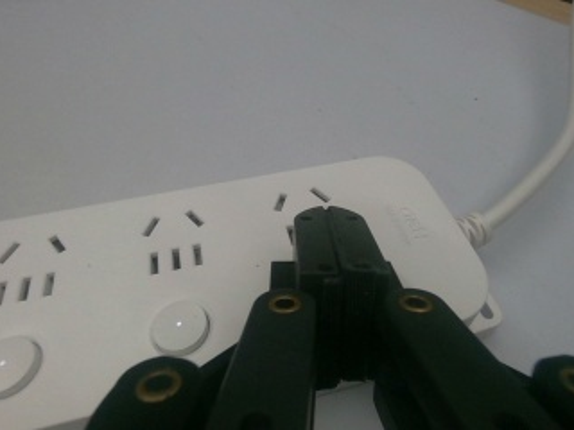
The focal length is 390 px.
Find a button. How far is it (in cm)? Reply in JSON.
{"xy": [182, 326], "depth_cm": 10.0}
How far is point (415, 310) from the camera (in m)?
0.07
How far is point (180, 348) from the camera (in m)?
0.10
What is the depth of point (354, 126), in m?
0.21
